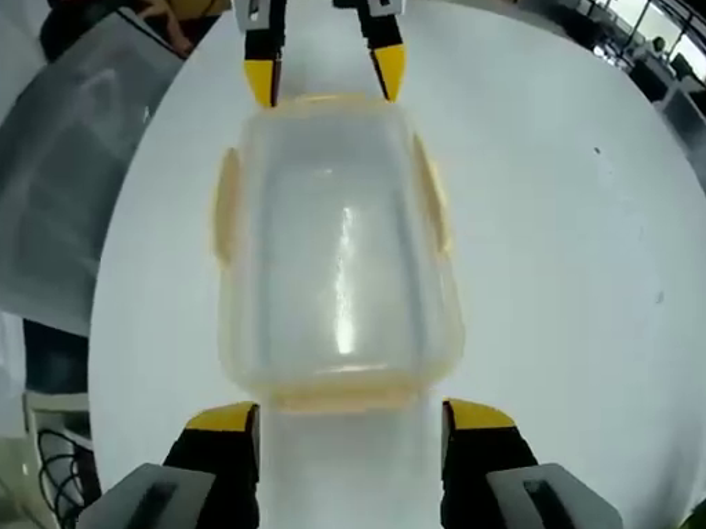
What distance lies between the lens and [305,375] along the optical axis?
17.8cm

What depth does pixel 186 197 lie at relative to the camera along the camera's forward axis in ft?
0.75

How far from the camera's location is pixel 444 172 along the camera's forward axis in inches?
9.41

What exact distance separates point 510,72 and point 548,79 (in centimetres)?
8.9

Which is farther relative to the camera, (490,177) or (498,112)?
(498,112)

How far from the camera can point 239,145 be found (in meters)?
0.25

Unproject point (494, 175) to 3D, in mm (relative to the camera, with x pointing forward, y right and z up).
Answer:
(241, 132, 83)

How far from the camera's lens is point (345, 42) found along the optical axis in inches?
12.85

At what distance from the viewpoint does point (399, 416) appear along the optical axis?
0.563 feet

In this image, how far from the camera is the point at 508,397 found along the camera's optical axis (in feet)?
0.57

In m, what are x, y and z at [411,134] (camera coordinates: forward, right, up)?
(0.253, 0.056, 0.123)

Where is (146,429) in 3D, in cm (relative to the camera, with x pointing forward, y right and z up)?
(15.9, -16.1, -12.9)

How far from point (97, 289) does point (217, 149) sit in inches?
7.20

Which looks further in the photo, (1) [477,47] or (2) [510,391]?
(1) [477,47]

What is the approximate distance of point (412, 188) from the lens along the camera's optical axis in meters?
0.23

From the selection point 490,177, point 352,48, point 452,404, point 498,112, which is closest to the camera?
point 452,404

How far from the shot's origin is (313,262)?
7.96 inches

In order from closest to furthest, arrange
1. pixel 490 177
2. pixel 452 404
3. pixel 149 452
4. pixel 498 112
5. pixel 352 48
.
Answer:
pixel 452 404 → pixel 149 452 → pixel 490 177 → pixel 498 112 → pixel 352 48

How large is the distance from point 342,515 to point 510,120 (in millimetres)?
410

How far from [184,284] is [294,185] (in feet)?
0.39

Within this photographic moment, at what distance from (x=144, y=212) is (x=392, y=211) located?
230 millimetres

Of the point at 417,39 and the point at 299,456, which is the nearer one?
the point at 299,456

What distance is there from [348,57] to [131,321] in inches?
15.04
